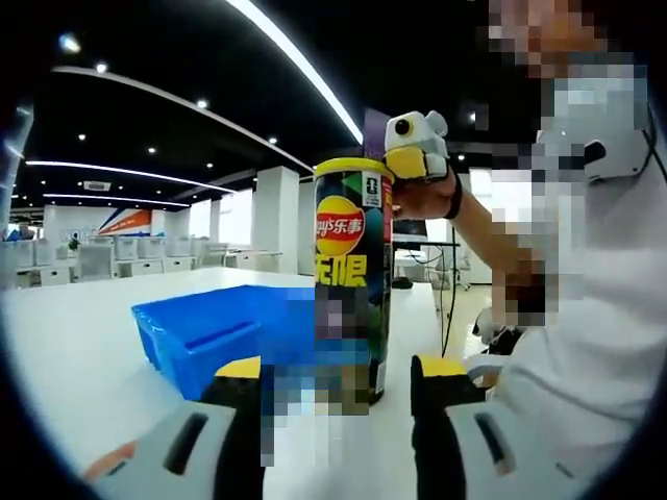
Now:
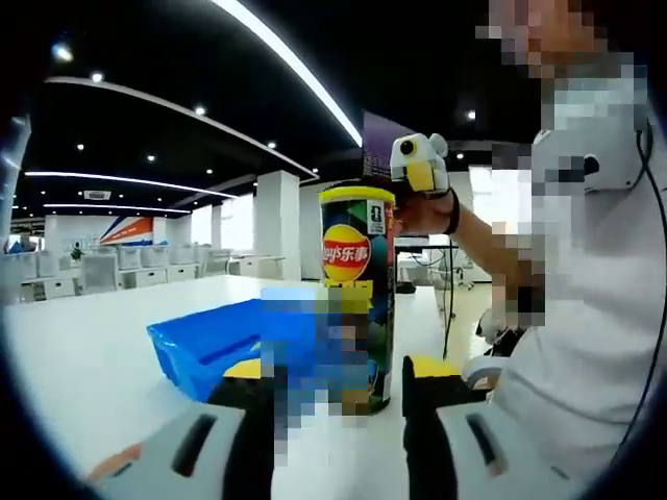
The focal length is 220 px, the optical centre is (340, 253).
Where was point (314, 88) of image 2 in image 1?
[316, 83]
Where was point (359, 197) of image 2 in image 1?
[354, 168]
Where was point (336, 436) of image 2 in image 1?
[323, 430]
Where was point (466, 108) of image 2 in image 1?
[466, 110]
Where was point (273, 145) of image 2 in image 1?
[274, 140]
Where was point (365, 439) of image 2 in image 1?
[357, 431]
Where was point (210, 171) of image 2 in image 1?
[210, 165]
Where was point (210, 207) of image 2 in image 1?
[209, 202]
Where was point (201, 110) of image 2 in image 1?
[203, 104]
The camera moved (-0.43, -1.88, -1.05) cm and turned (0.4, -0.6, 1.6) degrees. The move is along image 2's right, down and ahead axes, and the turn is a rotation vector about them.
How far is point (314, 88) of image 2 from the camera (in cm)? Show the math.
Match in image 1: (316, 83)
Lens distortion: too large to triangulate
Depth by eye ≈ 179.5 cm
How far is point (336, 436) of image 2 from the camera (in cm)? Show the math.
Match in image 1: (323, 430)
Lens distortion: too large to triangulate
Depth by eye ≈ 14.7 cm
